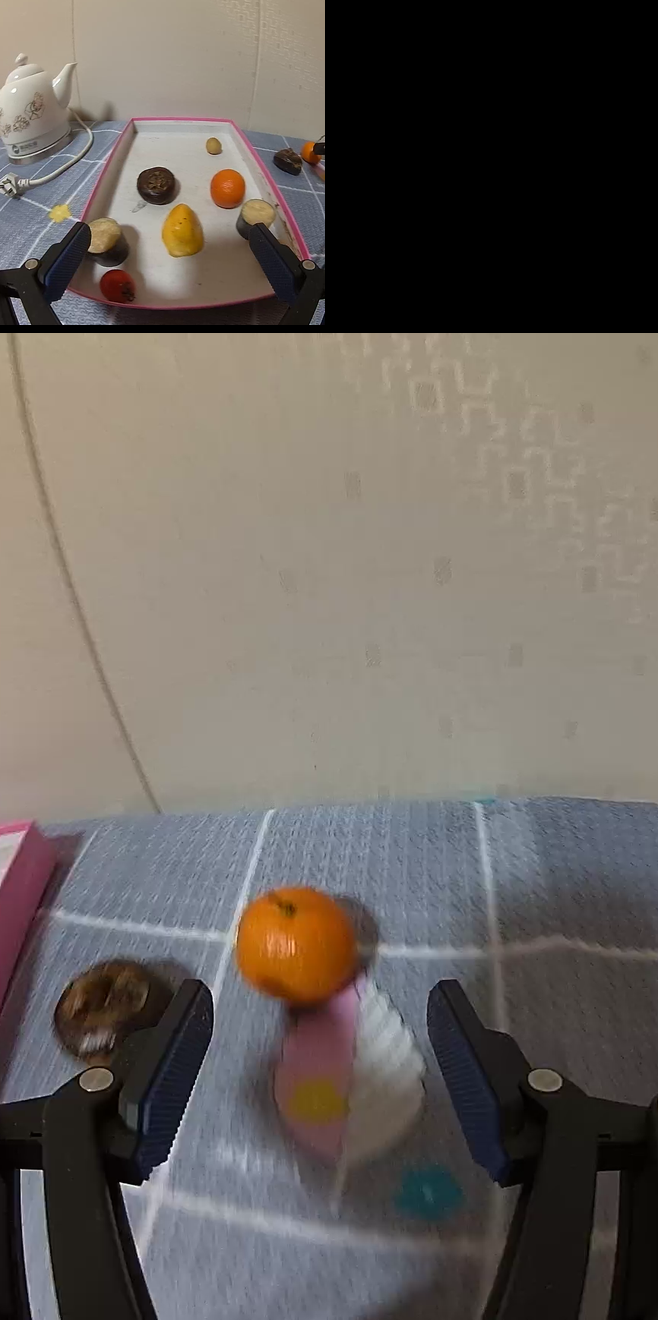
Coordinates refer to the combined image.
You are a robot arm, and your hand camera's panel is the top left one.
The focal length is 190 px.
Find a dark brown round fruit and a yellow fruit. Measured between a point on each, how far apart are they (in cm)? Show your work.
Dark brown round fruit: at (156, 185), depth ≈ 19.2 cm
Yellow fruit: at (182, 235), depth ≈ 14.0 cm
Gap across the image ≈ 4.1 cm
Depth gap = 19.2 − 14.0 = 5.2 cm
Total distance = √(gap across the image² + depth gap²) = √(4.1² + 5.2²) = 6.6 cm
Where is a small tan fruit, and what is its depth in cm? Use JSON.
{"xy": [213, 146], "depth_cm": 27.3}
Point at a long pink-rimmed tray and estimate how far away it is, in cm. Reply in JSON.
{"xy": [106, 181], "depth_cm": 20.8}
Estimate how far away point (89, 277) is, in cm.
12.7
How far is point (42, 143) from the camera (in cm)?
27.3
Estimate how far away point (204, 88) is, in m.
0.346
